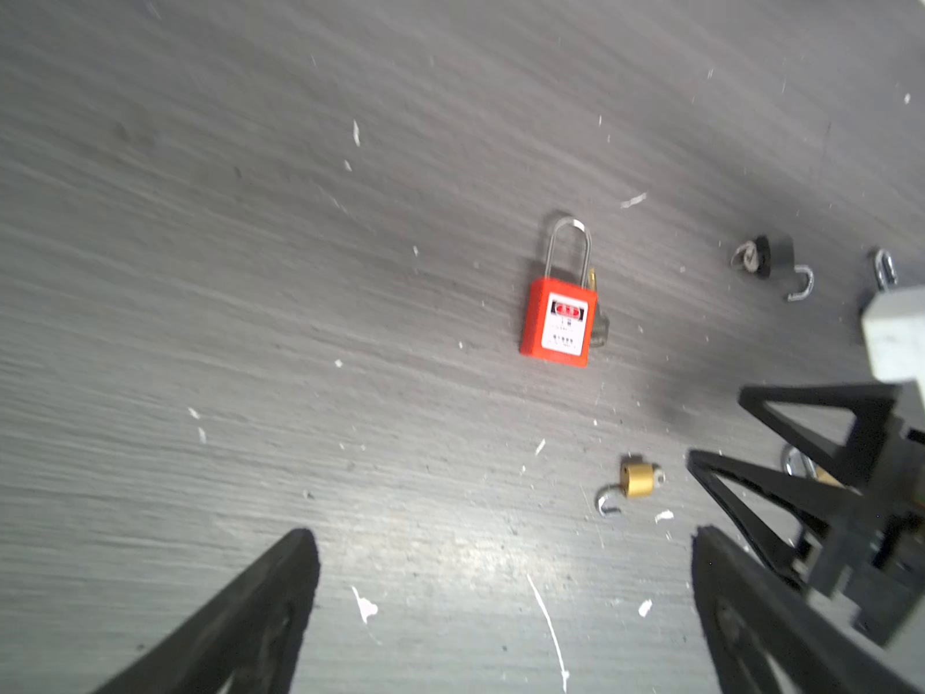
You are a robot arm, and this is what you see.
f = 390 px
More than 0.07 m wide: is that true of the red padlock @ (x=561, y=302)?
no

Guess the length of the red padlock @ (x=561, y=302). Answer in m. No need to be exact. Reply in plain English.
It's about 0.09 m long.

